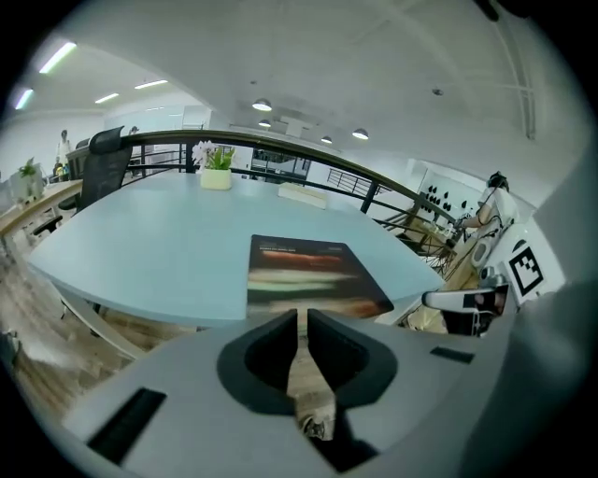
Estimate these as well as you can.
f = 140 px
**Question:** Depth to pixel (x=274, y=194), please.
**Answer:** 60.8 cm

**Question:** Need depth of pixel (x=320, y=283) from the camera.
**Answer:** 22.4 cm

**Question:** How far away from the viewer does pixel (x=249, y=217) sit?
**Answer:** 36.0 cm

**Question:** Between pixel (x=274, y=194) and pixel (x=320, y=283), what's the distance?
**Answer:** 49.4 cm

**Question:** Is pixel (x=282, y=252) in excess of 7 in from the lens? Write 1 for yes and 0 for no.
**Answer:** 1

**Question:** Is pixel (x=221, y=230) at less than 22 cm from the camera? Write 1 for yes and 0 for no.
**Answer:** 0

